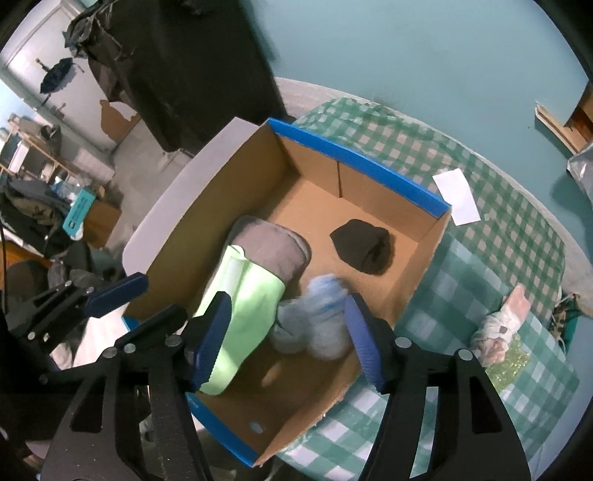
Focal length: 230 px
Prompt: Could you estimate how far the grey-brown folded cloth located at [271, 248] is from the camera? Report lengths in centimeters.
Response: 28.4

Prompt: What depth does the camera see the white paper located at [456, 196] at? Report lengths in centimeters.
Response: 56.5

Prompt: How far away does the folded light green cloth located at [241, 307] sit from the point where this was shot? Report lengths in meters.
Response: 0.250

